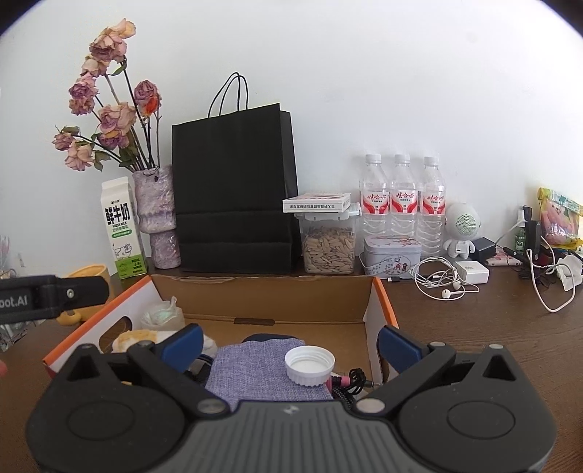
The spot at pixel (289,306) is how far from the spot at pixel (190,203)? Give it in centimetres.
33.2
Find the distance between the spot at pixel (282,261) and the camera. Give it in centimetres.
52.9
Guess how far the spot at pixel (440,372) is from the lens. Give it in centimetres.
7.1
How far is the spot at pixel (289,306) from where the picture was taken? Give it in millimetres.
355
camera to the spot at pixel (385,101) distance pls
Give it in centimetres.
48.4
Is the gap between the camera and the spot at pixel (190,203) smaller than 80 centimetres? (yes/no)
yes
